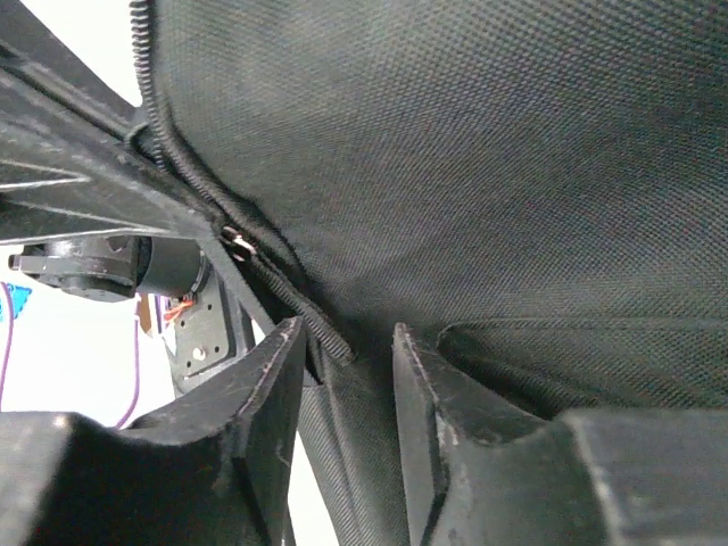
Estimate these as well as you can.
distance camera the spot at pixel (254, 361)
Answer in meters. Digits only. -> 0.106
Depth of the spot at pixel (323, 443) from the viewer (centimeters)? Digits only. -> 17.3
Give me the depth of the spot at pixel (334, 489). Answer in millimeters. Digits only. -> 177
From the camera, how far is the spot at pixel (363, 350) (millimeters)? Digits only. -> 160
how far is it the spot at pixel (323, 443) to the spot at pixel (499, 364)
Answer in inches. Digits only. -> 2.8
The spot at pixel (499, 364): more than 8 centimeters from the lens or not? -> yes
